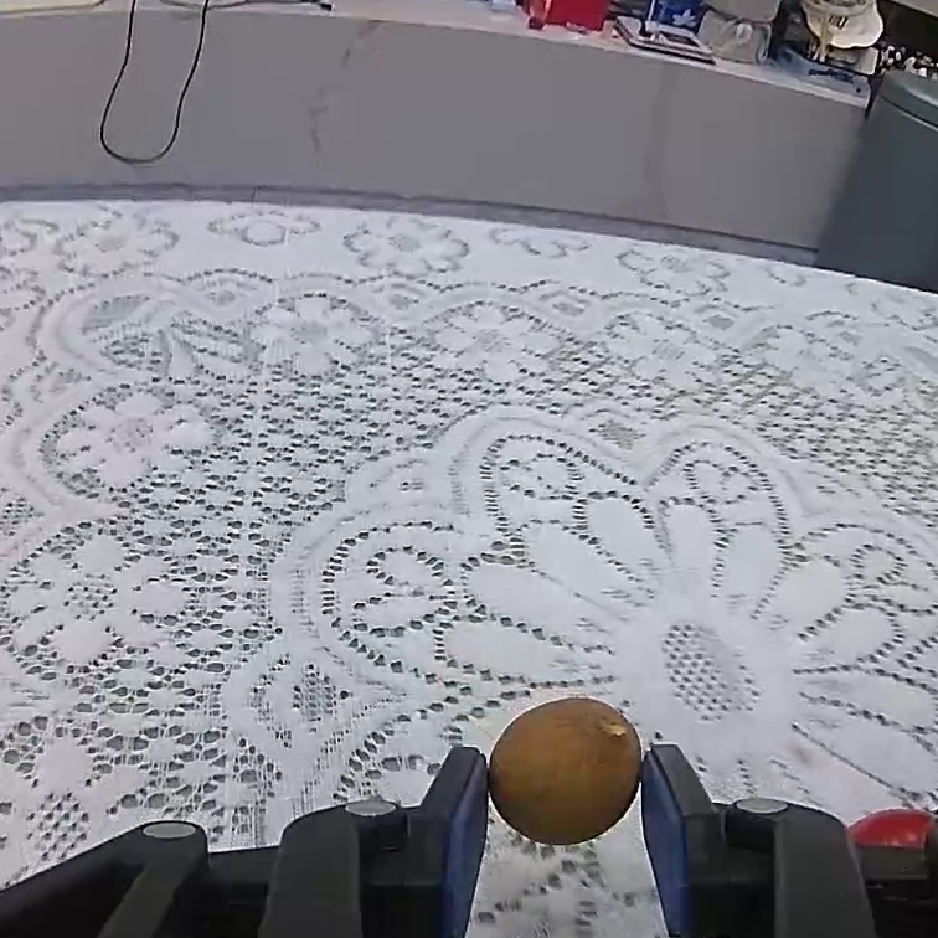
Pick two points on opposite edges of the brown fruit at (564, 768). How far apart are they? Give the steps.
True span: about 2.4 cm
Opposite edges: (564, 700), (564, 844)
Apparent span = 844 - 700 = 144 px
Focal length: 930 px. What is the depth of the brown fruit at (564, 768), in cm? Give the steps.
Depth = focal length * true span / apparent span = 930 * 2.4 / 144 = 15.5 cm
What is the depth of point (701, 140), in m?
1.46
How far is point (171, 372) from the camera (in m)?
0.32
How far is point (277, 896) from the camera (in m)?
0.08
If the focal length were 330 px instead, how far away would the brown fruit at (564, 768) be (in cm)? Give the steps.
Depth = focal length * true span / apparent span = 330 * 2.4 / 144 = 5.5 cm
